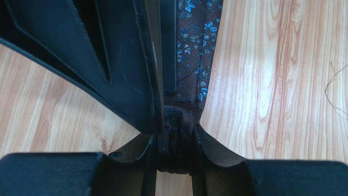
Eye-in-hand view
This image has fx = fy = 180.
Left or right of the gripper: the strip at (196,49)? Return JSON. -> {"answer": "right"}
How far past the fingertips, in the pointing direction, is the strip at (196,49), in mm? Return JSON. -> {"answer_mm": 49}
